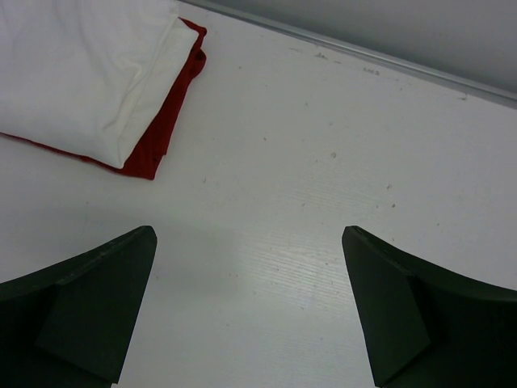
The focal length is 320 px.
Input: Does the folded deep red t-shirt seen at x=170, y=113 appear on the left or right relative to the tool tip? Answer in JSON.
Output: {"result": "left"}
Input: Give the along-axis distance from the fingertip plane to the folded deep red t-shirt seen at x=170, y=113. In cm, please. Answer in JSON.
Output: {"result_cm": 24.7}
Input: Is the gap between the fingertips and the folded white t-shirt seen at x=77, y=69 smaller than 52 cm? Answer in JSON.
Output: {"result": true}
